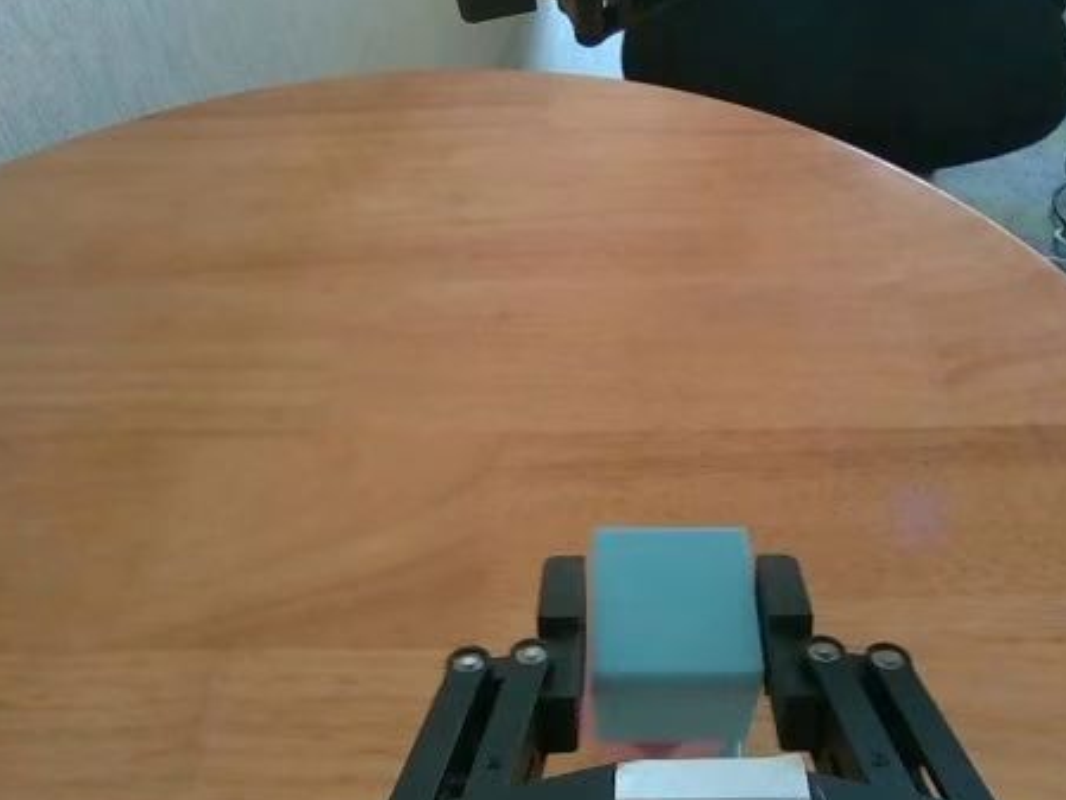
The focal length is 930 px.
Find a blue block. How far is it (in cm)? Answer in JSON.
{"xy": [673, 623], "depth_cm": 16.0}
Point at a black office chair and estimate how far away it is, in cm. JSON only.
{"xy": [863, 32], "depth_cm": 104.9}
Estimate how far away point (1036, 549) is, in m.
0.273
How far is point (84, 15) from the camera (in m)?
0.529
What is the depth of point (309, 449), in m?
0.310
